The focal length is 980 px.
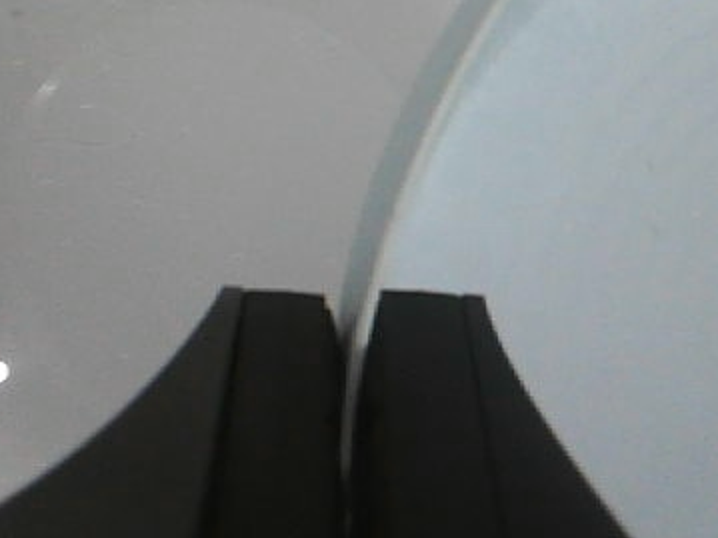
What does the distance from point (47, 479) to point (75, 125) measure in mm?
165

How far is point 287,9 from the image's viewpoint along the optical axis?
0.25m

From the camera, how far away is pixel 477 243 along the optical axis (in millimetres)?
134

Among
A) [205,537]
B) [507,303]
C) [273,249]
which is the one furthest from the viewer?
[273,249]

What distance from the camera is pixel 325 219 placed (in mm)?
263

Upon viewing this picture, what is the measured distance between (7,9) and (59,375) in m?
0.09

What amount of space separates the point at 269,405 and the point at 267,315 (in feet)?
0.06

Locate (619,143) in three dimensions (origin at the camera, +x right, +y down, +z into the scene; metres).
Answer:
(0.037, -0.018, 0.140)

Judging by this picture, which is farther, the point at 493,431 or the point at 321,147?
the point at 321,147

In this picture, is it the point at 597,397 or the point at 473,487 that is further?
the point at 597,397

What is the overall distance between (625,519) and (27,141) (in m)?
0.15

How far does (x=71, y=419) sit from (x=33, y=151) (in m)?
0.07

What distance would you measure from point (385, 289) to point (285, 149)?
144 millimetres

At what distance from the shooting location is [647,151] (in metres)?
0.14

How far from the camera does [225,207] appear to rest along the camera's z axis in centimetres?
25.2

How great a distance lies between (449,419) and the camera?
94mm

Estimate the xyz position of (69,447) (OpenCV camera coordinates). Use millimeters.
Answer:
(-69, 42, 242)

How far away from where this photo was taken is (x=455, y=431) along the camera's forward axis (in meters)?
0.09

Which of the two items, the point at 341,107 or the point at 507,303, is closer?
the point at 507,303

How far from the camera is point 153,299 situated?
24.6 centimetres

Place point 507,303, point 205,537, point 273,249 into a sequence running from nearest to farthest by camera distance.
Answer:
point 205,537, point 507,303, point 273,249

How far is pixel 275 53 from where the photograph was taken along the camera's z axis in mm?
253

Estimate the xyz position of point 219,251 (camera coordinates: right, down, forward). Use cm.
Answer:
(-3.6, -0.5, 25.2)
